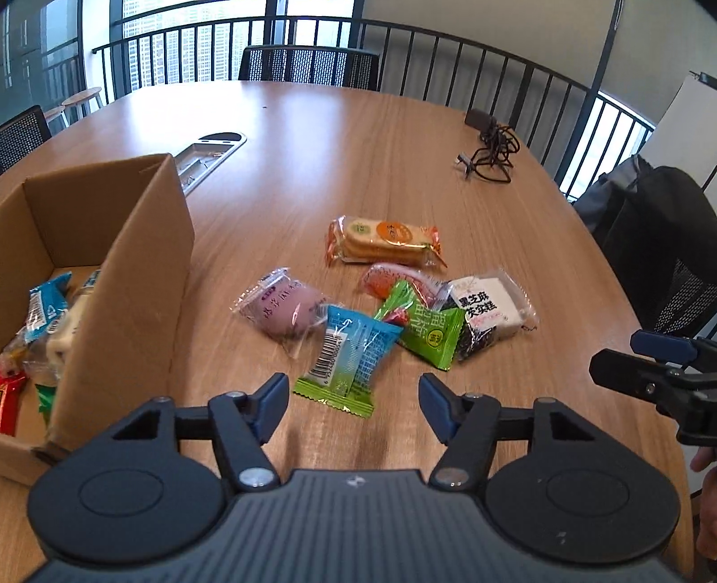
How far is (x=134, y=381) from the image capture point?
0.417 ft

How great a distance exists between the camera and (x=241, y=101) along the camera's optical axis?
621mm

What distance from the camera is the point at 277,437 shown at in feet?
0.579

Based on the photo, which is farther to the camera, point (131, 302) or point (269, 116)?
point (269, 116)

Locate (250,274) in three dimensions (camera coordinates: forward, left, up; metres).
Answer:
(0.263, 0.084, 0.021)

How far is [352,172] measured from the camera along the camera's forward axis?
1.345 feet

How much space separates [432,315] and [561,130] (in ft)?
5.923

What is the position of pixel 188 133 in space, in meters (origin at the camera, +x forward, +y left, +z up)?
(0.471, 0.284, 0.286)

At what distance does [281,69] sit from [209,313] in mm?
1016

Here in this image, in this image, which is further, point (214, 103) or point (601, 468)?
point (214, 103)

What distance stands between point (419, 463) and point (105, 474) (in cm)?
16.6

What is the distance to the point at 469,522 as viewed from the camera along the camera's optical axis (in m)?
0.046

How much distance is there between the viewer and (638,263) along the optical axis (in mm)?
443

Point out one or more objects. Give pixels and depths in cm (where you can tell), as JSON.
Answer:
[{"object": "big wood table", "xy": [359, 148], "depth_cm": 47.0}, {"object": "orange cracker pack", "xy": [386, 240], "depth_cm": 27.6}, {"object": "white cake", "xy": [486, 310], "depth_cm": 23.8}, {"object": "blue pack", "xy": [45, 310]}, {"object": "black cable", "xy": [491, 153]}, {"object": "purple bun", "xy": [285, 310], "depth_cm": 21.1}]

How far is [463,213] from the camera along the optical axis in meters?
0.379

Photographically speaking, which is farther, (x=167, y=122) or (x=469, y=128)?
(x=469, y=128)

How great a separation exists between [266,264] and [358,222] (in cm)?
8.7

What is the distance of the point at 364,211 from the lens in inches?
13.67
